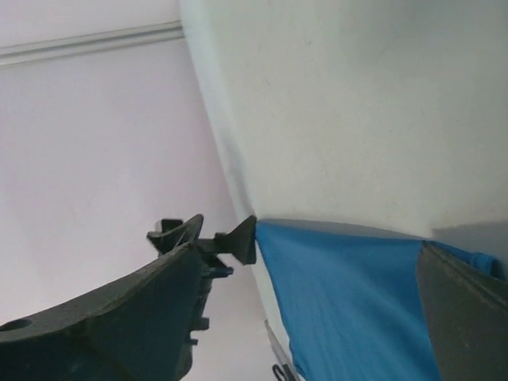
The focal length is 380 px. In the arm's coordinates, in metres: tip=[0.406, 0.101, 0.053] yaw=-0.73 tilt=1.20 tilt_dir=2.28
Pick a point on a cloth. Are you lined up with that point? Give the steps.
Cloth: at (343, 276)
Where the gripper would land, going straight down: (403, 220)
Gap right in the image ≈ -0.042 m
Gap up in the image ≈ -0.093 m
Image right, in the arm's axes = (cos(yaw), sin(yaw)) = (cos(-0.73), sin(-0.73)) = (0.745, -0.667)
Image up, in the arm's axes = (-sin(yaw), cos(yaw)) = (0.667, 0.745)
Move = gap right · image right + gap up · image up = -0.042 · (0.745, -0.667) + (-0.093) · (0.667, 0.745) = (-0.093, -0.041) m
Goal = tip + move = (0.406, 0.101) + (-0.093, -0.041) = (0.313, 0.060) m
Length of the move = √((-0.093)² + (-0.041)²) = 0.102 m
Lined up (within 0.02 m)? 0.102 ≥ 0.02, so no
